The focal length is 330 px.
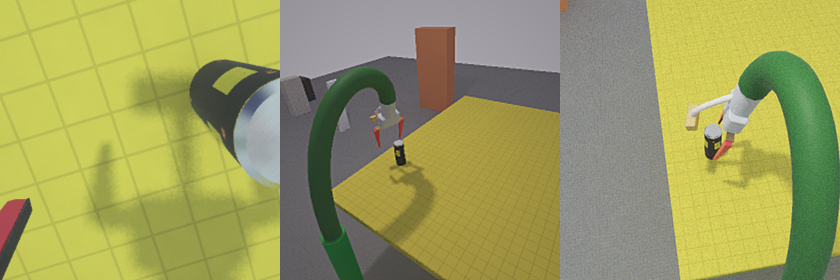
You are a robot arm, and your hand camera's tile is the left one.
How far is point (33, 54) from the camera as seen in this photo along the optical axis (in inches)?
10.27

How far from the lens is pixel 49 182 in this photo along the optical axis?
0.957 ft

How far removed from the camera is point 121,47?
260mm

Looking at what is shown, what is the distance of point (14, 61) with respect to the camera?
0.262 metres
